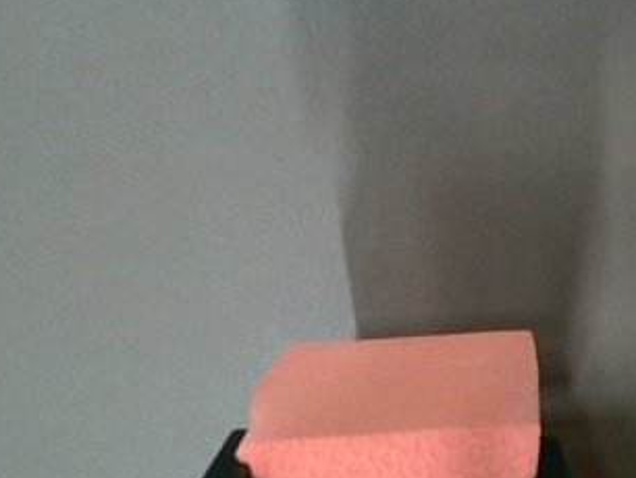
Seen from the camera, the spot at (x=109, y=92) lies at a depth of 0.23 m.
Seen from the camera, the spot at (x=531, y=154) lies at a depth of 0.22 m.
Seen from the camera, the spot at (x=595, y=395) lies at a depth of 0.23 m.
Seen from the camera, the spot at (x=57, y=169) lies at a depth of 0.24 m.
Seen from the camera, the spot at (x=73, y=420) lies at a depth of 0.26 m.
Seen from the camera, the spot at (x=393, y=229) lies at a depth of 0.23 m.
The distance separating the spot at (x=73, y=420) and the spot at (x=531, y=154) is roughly 0.16 m.
